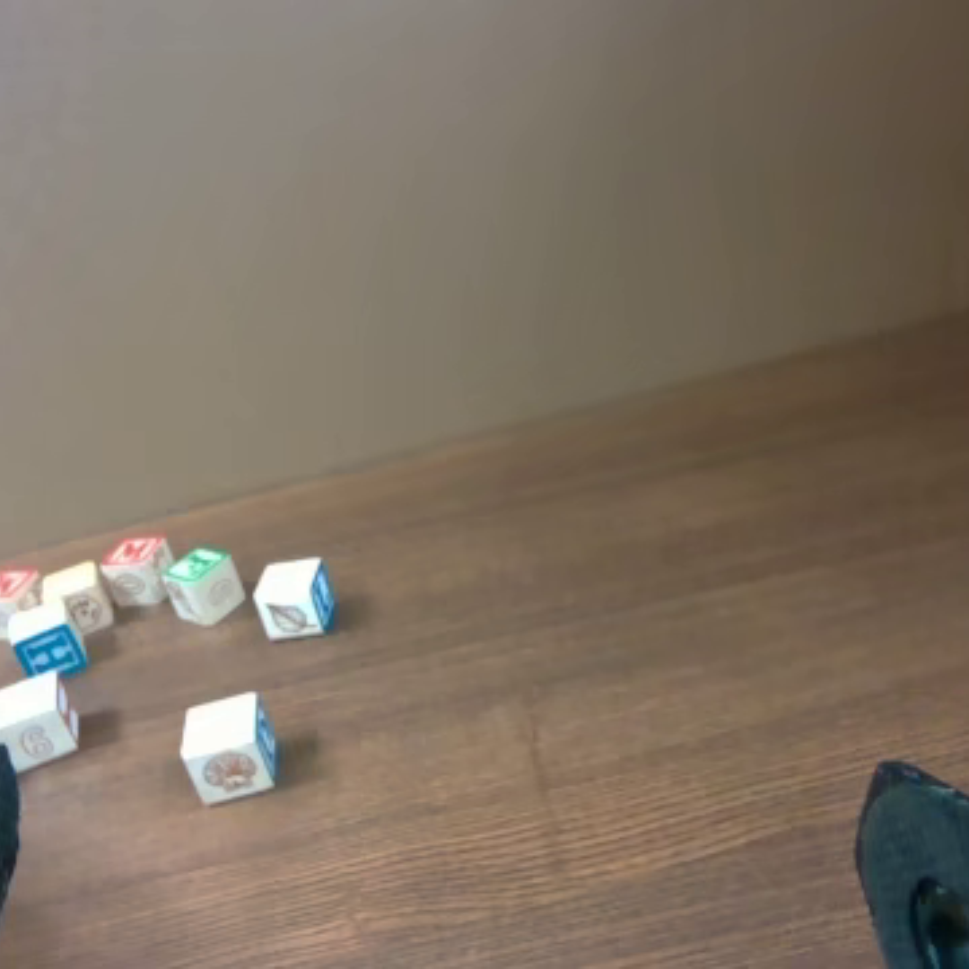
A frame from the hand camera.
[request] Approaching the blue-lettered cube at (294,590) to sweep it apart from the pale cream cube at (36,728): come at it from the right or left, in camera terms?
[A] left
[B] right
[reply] [A] left
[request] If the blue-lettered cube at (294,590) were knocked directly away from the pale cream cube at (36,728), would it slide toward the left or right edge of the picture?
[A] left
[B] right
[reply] [B] right
